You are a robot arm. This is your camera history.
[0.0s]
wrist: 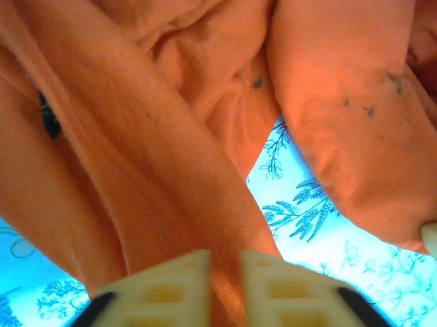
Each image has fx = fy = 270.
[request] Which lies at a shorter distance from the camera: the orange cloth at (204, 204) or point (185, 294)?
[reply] point (185, 294)
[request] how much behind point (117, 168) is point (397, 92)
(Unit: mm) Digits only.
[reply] 40
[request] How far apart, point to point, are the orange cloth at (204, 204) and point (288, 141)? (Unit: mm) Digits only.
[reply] 79
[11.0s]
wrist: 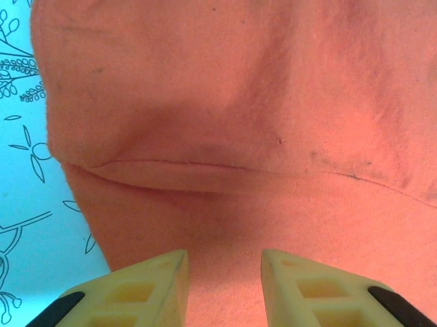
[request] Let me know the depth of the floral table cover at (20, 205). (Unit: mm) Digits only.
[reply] 96
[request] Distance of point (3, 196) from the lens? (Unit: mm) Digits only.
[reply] 95
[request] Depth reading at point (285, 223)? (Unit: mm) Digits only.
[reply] 120
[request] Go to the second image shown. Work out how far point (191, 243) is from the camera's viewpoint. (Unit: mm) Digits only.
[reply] 111
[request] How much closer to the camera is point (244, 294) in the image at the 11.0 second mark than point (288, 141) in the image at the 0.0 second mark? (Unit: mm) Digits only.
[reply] 39
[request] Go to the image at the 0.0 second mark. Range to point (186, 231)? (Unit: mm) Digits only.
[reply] 103
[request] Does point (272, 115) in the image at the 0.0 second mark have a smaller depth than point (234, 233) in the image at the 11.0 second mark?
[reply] no
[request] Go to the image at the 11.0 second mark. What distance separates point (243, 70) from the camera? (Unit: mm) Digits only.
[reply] 112
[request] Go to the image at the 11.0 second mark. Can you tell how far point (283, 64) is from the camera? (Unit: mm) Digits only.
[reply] 115
